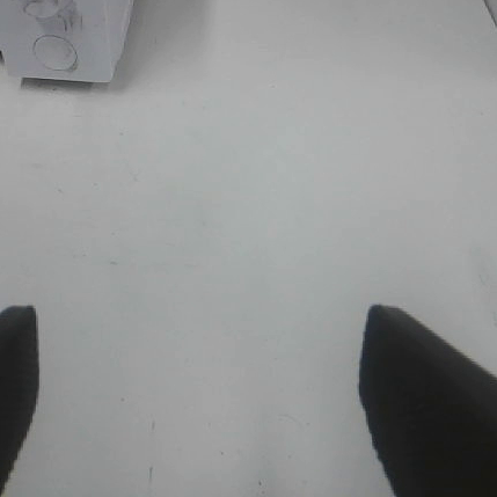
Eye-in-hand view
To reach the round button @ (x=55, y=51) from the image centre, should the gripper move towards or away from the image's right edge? away from
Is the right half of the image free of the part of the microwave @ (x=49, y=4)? yes
